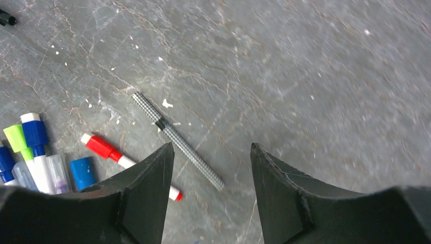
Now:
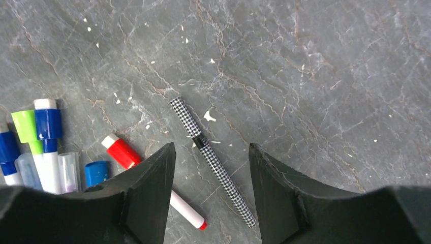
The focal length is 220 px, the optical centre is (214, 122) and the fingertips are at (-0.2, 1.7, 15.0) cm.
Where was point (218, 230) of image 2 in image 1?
[195, 200]
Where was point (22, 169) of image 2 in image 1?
[18, 175]
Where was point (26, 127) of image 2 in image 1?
[17, 139]
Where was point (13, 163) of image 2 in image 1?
[10, 172]
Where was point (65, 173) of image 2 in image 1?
[54, 171]
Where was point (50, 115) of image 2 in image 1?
[34, 125]
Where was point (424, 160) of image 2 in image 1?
[358, 107]
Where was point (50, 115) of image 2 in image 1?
[35, 126]
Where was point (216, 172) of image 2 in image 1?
[182, 150]
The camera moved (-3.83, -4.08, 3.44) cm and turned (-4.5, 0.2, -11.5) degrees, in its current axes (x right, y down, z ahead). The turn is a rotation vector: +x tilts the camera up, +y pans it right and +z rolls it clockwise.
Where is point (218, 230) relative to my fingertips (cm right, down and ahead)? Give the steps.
Same point in image 1: (195, 200)
Lens distortion: small
Without the rotation = (195, 200) rotated by (4.5, -0.2, 11.5) degrees = (182, 176)
Shift in y = 176 - 230 = -54 px
Pixels from centre = 176 - 122 = 54 px
Depth = (focal length * move down - pixels from centre * move ahead) / shift = (220 * (-4.08) - 54 * 3.44) / (-54) = (-897.6 - 185.76) / (-54) = -1083.36 / (-54) = 20.1 cm
Right of the camera = (x - centre x) * depth / focal length = (218 - 214) * 20.1 / 220 = 0.4 cm
Down from the camera = (y - centre y) * depth / focal length = (230 - 122) * 20.1 / 220 = 9.9 cm
From the fingertips = (right, down, depth) - fingertips = (0.4, 9.9, 20.1) - (-0.2, 1.7, 15.0) = (0.6, 8.2, 5.1) cm
Between the fingers? no
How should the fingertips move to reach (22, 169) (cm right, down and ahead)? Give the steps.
Same point in image 1: (18, 175)
Lens distortion: small
Without the rotation = (18, 175) rotated by (4.5, -0.2, 11.5) degrees = (13, 118)
Shift in y = 118 - 169 = -51 px
Pixels from centre = 118 - 122 = -4 px
Depth = (focal length * move down - pixels from centre * move ahead) / shift = (220 * (-4.08) - (-4) * 3.44) / (-51) = (-897.6 - (-13.76)) / (-51) = -883.84 / (-51) = 17.3 cm
Right of the camera = (x - centre x) * depth / focal length = (22 - 214) * 17.3 / 220 = -15.1 cm
Down from the camera = (y - centre y) * depth / focal length = (169 - 122) * 17.3 / 220 = 3.7 cm
From the fingertips = (right, down, depth) - fingertips = (-15.1, 3.7, 17.3) - (-0.2, 1.7, 15.0) = (-14.9, 2.0, 2.3) cm
Between the fingers? no
